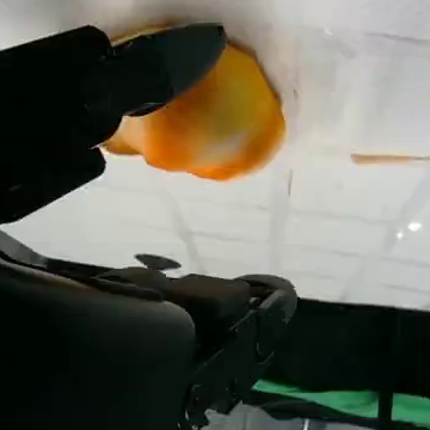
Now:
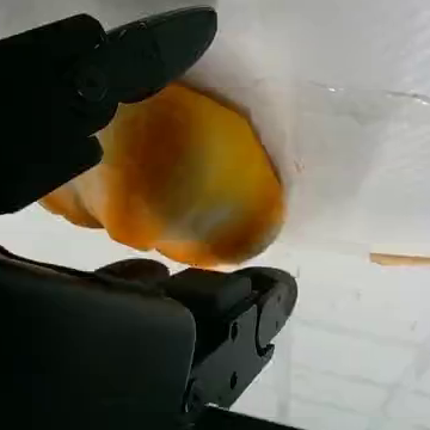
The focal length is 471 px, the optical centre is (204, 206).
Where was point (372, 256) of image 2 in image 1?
[353, 157]
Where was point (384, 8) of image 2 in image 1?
out of view
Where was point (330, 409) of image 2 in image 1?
[315, 278]
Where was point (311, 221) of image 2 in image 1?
[303, 133]
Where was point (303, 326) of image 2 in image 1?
[295, 216]
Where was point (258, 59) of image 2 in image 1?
[262, 9]
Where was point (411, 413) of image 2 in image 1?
[382, 276]
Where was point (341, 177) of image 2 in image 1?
[329, 98]
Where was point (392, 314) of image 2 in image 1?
[368, 201]
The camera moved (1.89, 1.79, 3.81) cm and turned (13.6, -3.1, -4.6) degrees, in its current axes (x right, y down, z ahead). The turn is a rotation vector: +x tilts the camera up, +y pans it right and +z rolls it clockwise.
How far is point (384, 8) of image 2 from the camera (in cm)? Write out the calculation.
In image 1: out of view, so can't triangulate
Depth by eye ≈ 12.4 cm
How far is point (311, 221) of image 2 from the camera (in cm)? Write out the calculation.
In image 1: (303, 133)
Lens distortion: small
With the camera's turn undone = (303, 133) rotated by (-13.6, 3.1, 4.6) degrees = (330, 254)
Shift in y = 254 − 221 = 33 px
Pixels from centre = 254 − 206 = 48 px
Depth = (focal length × move down − pixels from centre × move ahead) ÷ shift = (471 × 1.79 − 48 × 3.81) ÷ 33 = (843.09 − 182.88) ÷ 33 = 660.21 ÷ 33 = 20.0 cm
